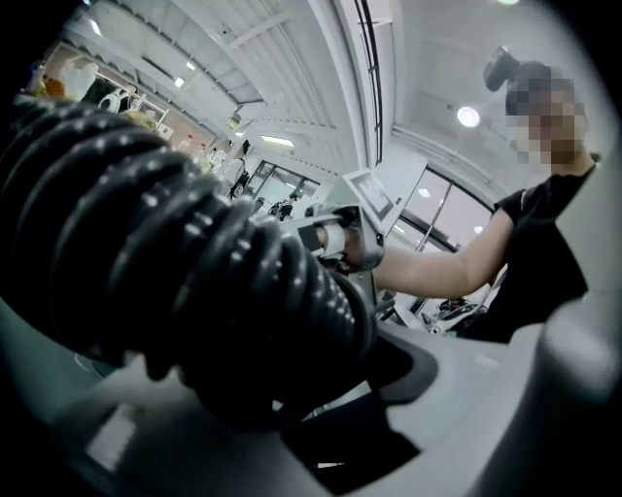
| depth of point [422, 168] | 332 cm. |
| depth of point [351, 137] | 190 cm. |
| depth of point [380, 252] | 13 cm. |
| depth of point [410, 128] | 302 cm. |
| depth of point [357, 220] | 14 cm. |
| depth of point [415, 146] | 335 cm. |
